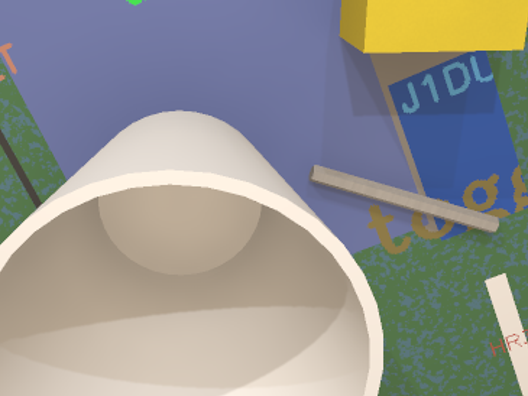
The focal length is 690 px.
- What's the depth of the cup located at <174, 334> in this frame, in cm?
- Approximately 22.1 cm
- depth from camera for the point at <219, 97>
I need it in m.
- Approximately 0.232 m
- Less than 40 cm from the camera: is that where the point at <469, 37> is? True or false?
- True
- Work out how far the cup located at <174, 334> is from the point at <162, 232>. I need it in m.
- Approximately 0.040 m
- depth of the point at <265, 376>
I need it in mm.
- Approximately 195 mm
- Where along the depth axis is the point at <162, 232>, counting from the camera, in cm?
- Approximately 24.4 cm
